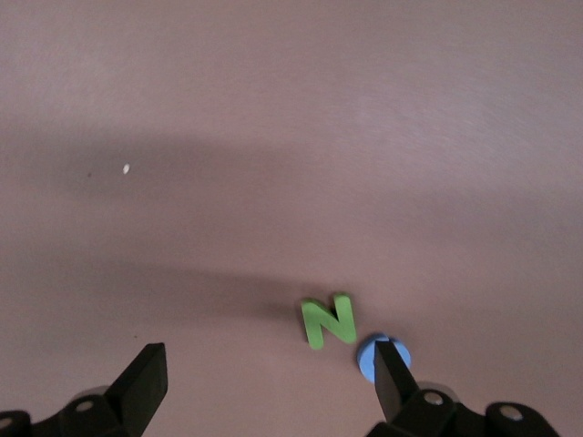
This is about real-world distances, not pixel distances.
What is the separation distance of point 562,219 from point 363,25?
16.1 cm

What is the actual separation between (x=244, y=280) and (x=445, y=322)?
0.422 feet

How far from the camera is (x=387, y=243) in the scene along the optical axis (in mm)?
210

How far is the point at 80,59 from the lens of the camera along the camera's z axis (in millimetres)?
187

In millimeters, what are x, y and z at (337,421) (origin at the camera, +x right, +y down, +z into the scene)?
(29, 135, 235)

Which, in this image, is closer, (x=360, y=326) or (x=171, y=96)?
(x=171, y=96)

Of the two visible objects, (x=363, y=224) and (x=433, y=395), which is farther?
(x=363, y=224)

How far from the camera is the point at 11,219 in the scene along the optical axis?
0.673ft

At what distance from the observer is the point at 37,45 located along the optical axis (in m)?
0.186

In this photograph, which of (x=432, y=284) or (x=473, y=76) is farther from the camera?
(x=432, y=284)

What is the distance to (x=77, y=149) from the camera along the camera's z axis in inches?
7.76

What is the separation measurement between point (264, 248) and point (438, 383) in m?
0.146

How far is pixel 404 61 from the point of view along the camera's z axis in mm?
188

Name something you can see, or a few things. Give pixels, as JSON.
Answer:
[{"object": "blue letter", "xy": [369, 353]}]

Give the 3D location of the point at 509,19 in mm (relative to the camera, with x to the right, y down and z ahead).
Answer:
(114, -106, 184)

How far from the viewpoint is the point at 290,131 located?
196mm

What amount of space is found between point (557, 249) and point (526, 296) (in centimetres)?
3.4

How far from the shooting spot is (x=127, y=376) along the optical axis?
0.120 m
